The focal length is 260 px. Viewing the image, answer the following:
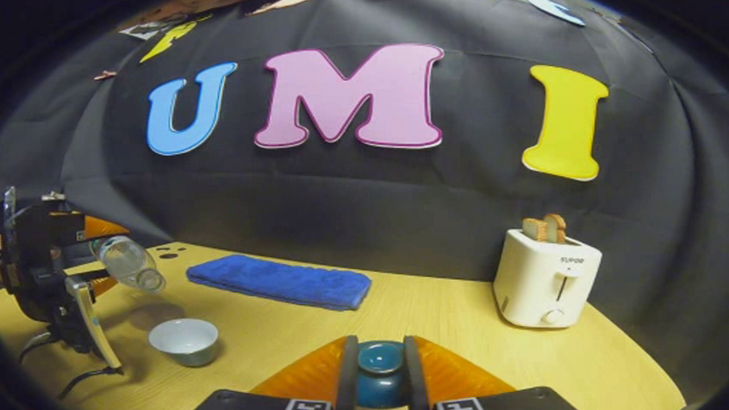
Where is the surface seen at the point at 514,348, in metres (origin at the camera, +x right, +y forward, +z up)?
(0.196, 0.243, -0.199)

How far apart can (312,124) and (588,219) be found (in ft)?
2.11

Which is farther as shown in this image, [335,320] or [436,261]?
[436,261]

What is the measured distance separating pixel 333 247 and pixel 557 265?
0.43 meters

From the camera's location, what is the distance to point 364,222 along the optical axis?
1.711ft

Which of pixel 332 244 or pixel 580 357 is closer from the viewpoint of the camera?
pixel 580 357

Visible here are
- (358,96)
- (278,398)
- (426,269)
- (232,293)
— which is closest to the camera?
(278,398)

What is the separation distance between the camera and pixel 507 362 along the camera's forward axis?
21.4 centimetres

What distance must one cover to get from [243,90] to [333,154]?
303 mm

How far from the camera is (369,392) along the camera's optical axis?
0.297 feet

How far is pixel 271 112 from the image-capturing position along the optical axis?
1.612ft

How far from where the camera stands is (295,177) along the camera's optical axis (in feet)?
1.72

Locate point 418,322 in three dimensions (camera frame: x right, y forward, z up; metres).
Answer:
(0.075, 0.325, -0.184)

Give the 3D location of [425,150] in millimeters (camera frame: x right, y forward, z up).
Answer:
(109, 465, 119)

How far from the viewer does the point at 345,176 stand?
0.50m

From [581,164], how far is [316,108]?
22.26 inches

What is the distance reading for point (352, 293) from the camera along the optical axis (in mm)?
386

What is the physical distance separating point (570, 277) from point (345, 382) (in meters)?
0.35

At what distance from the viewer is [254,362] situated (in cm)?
20.8

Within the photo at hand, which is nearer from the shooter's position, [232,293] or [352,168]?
[232,293]

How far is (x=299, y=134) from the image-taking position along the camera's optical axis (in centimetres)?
49.5

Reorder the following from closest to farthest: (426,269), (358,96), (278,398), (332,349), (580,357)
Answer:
(278,398), (332,349), (580,357), (358,96), (426,269)

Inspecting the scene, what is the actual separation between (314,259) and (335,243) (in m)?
0.07
